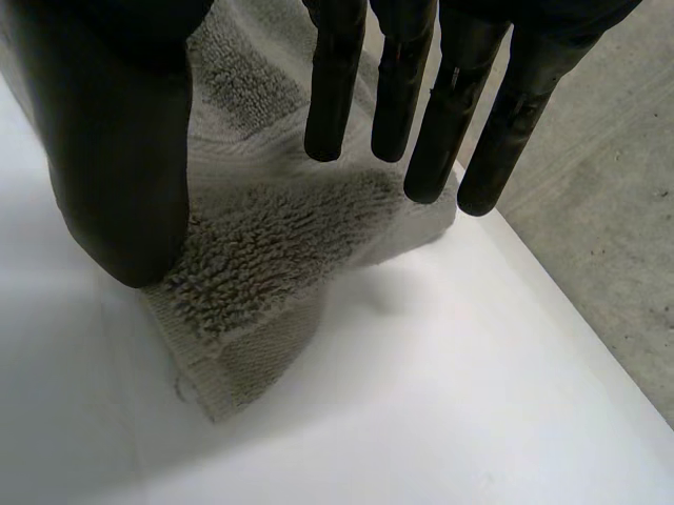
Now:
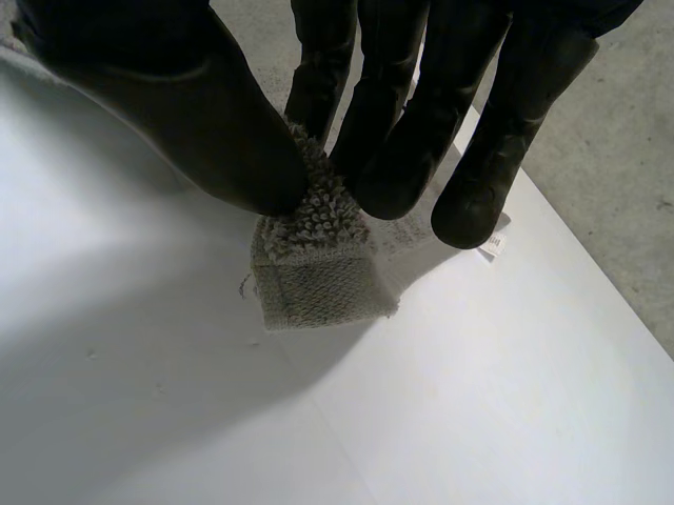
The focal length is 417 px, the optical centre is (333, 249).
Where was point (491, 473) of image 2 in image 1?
out of view
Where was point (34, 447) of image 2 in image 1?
out of view
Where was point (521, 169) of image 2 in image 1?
[645, 398]
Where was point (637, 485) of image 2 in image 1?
out of view
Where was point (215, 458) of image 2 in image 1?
out of view
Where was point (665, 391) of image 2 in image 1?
out of view
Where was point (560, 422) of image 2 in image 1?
out of view
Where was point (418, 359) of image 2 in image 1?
out of view
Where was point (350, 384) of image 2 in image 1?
out of view
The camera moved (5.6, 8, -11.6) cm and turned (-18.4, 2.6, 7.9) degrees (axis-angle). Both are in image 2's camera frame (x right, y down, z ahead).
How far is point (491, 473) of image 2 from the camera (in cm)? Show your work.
In image 1: out of view, so can't triangulate
Depth by eye ≈ 22.0 cm
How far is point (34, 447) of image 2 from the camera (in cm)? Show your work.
In image 1: out of view, so can't triangulate
Depth by eye ≈ 11.9 cm
